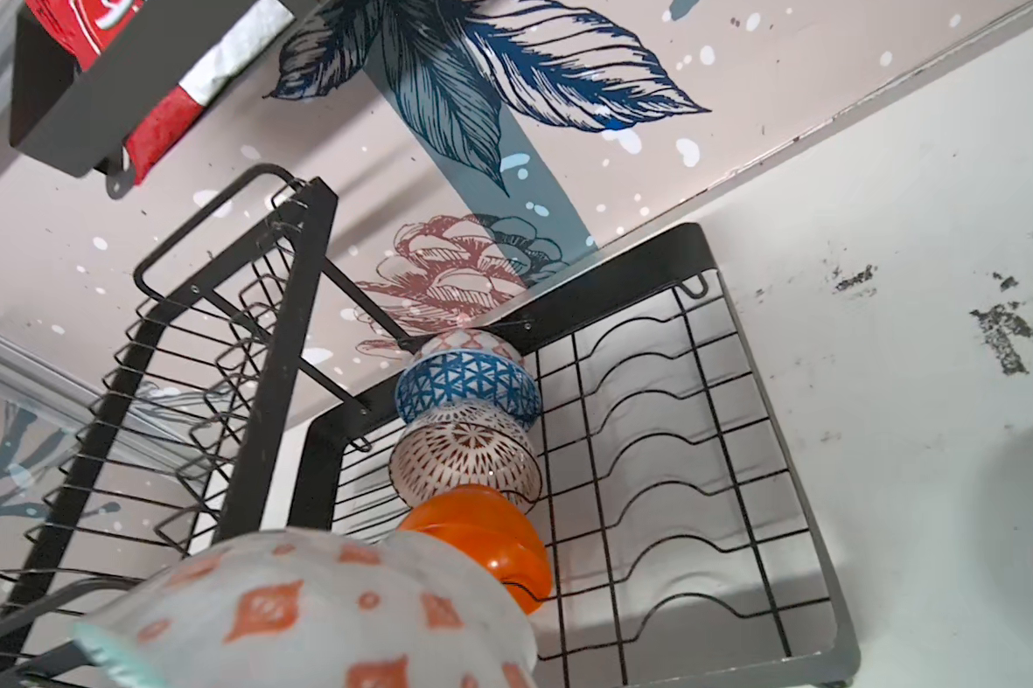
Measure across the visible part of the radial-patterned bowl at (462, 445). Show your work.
Real size ≈ 10.1 cm
Edges: (392, 451), (534, 456)
Size in pixels = √((534 - 392)² + (456 - 451)²) = 142 px
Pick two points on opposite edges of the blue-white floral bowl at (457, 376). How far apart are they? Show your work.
Real size ≈ 10.9 cm
Edges: (397, 384), (539, 391)
Size in pixels = √((539 - 397)² + (391 - 384)²) = 142 px
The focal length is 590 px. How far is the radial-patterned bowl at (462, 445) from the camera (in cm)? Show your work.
Depth = focal length · real size / size in pixels = 590 · 10.1 / 142 = 42.0 cm
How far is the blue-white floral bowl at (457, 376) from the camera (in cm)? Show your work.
Depth = focal length · real size / size in pixels = 590 · 10.9 / 142 = 45.3 cm
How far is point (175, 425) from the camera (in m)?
0.807
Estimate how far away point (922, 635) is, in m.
0.293
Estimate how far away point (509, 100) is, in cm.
51.2
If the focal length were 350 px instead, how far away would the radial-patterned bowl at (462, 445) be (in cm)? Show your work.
Depth = focal length · real size / size in pixels = 350 · 10.1 / 142 = 24.9 cm
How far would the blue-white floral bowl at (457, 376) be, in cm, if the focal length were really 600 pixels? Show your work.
Depth = focal length · real size / size in pixels = 600 · 10.9 / 142 = 46.1 cm
